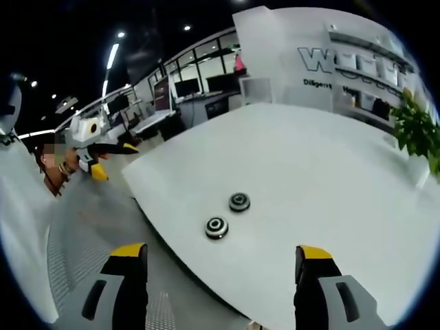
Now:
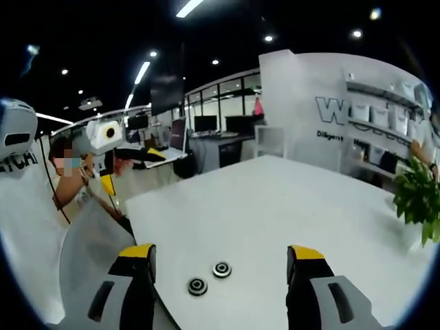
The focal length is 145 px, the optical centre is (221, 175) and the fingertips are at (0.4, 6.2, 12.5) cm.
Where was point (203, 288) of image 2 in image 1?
[223, 227]
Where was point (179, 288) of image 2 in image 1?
[195, 232]
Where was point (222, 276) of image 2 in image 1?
[241, 209]
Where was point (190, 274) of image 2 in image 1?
[204, 215]
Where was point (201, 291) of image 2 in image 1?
[221, 232]
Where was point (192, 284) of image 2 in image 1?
[209, 224]
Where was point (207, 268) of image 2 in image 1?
[222, 204]
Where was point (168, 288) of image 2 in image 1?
[182, 237]
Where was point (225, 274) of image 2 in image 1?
[243, 207]
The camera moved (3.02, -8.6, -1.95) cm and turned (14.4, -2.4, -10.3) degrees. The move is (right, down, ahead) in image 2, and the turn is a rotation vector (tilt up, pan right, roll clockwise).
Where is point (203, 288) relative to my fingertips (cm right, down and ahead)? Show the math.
In image 1: (223, 227)
Lens distortion: too large to triangulate
Depth by eye ≈ 23.0 cm
Right of the camera ≈ -3.7 cm
Down from the camera ≈ 23.1 cm
From the fingertips = (right, down, depth) - fingertips = (-3.7, 23.1, 23.0) - (0.4, 6.2, 12.5) = (-4.1, 16.9, 10.5) cm
Between the fingers? no
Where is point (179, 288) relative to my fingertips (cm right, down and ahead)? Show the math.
In image 1: (195, 232)
Lens distortion: too large to triangulate
Depth by eye ≈ 23.8 cm
Right of the camera ≈ -9.4 cm
Down from the camera ≈ 24.7 cm
From the fingertips = (right, down, depth) - fingertips = (-9.4, 24.7, 23.8) - (0.4, 6.2, 12.5) = (-9.8, 18.5, 11.3) cm
Between the fingers? no
